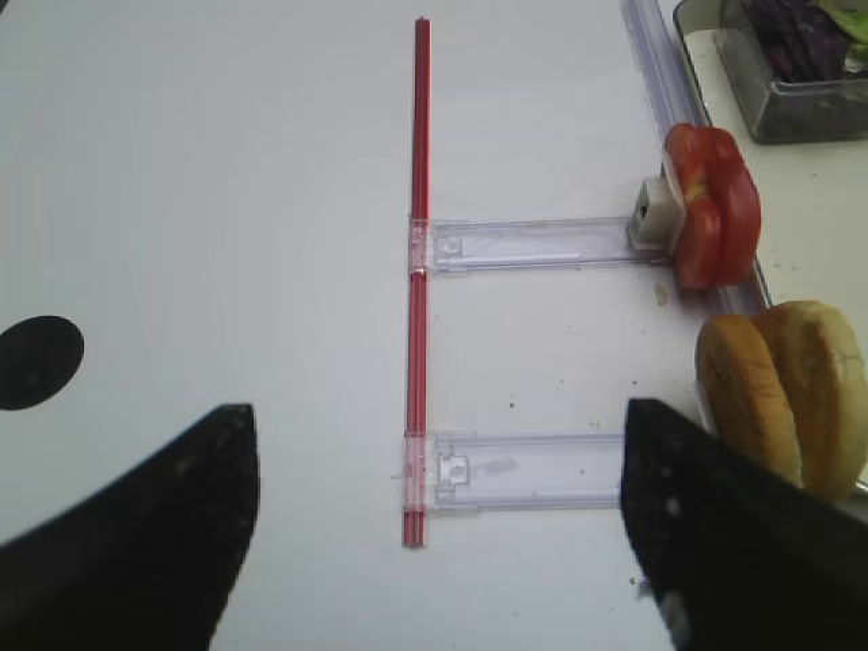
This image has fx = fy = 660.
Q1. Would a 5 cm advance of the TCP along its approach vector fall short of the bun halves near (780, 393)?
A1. yes

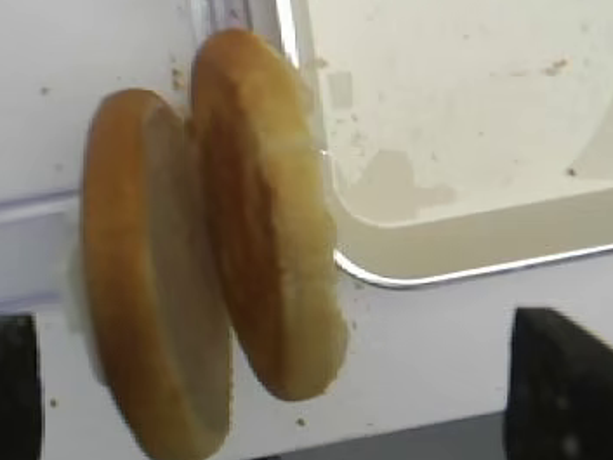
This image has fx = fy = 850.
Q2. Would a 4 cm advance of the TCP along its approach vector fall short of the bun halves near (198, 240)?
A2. yes

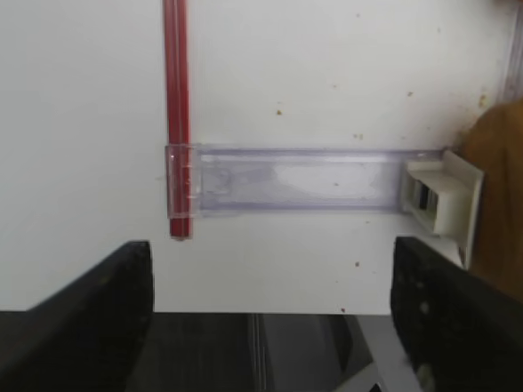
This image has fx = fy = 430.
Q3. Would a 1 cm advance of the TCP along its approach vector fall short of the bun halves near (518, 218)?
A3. yes

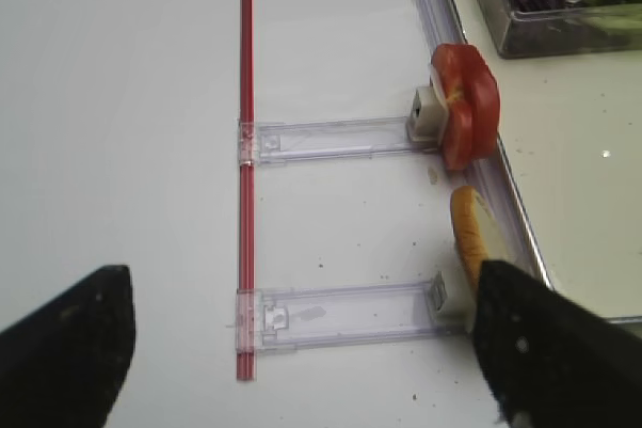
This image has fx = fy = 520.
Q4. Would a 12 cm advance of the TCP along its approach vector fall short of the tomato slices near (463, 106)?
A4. yes

